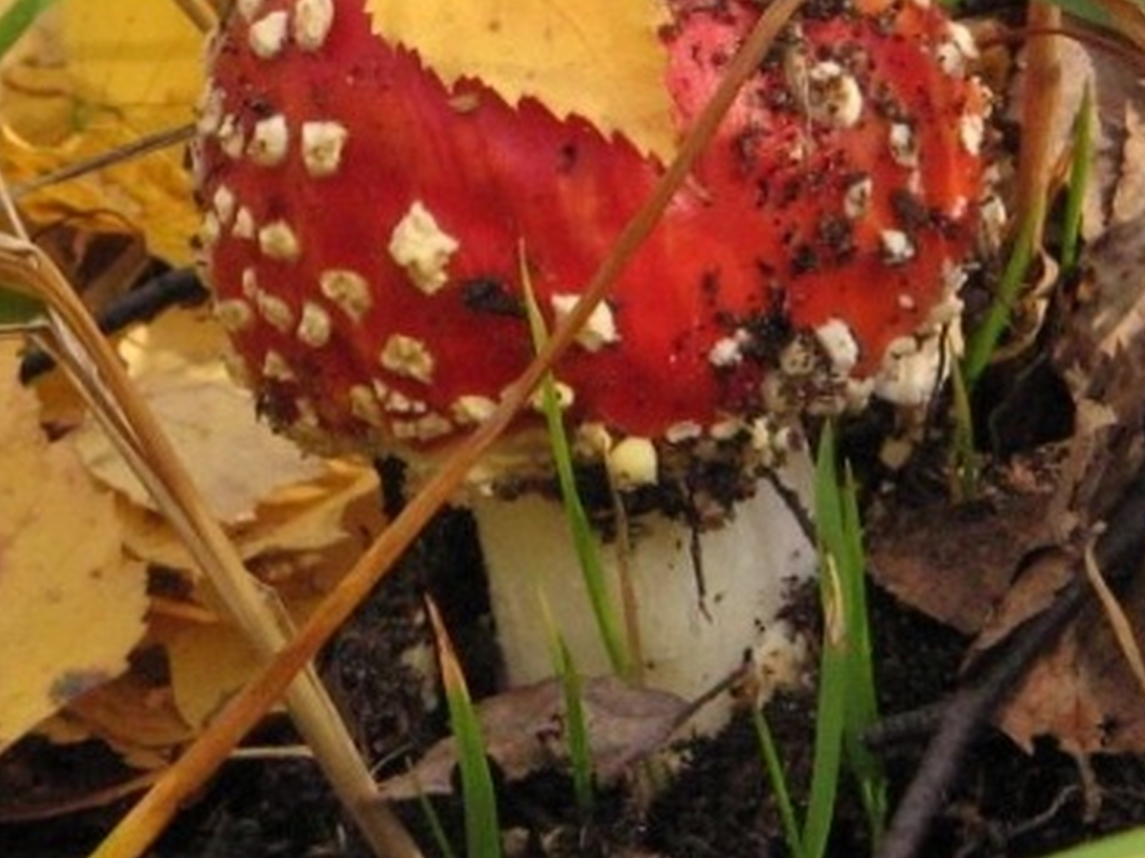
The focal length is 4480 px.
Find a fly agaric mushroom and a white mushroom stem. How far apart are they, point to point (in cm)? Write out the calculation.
Fly agaric mushroom: pixel (531, 201), depth ≈ 37.0 cm
White mushroom stem: pixel (653, 585), depth ≈ 41.1 cm
Offset across the image ≈ 3.6 cm
Depth offset = 41.1 − 37.0 = 4.1 cm
Straight-line distance = √(offset across the image² + depth offset²) = √(3.6² + 4.1²) = 5.5 cm
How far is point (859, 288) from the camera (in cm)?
38.0
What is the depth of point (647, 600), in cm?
41.2
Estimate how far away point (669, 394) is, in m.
0.38
